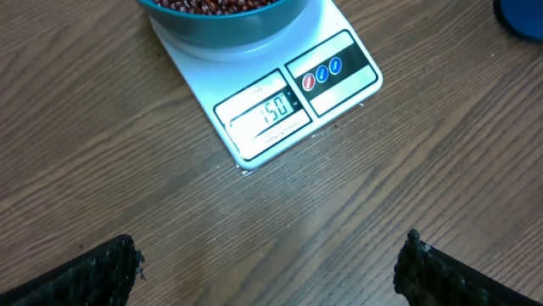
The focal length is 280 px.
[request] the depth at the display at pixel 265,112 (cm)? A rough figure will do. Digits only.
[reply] 24
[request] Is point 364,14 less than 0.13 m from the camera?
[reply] no
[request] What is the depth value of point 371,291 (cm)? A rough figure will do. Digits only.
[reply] 23
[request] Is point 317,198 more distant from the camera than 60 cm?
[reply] no
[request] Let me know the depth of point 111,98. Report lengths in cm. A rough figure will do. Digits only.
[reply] 25
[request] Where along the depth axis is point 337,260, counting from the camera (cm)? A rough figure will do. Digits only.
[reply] 23
